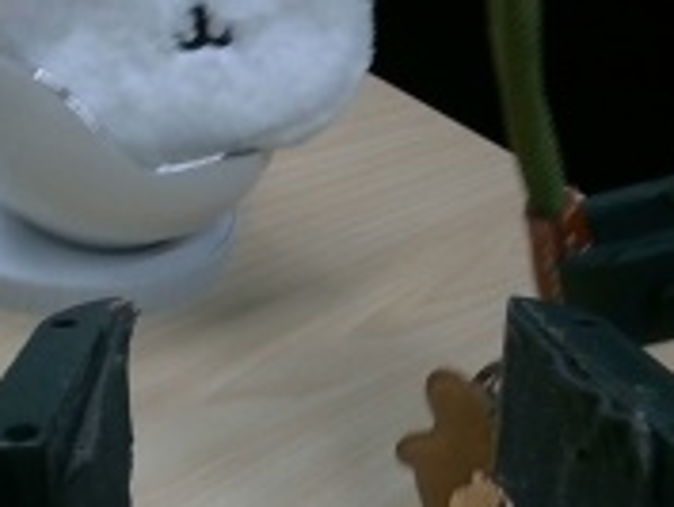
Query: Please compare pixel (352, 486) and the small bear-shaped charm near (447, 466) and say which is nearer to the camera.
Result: the small bear-shaped charm near (447, 466)
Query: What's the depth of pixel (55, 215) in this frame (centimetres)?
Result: 29.4 cm
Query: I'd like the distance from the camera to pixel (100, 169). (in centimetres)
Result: 27.6 cm
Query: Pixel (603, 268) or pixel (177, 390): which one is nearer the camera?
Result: pixel (603, 268)
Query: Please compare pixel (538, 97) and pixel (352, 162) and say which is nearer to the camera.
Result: pixel (538, 97)
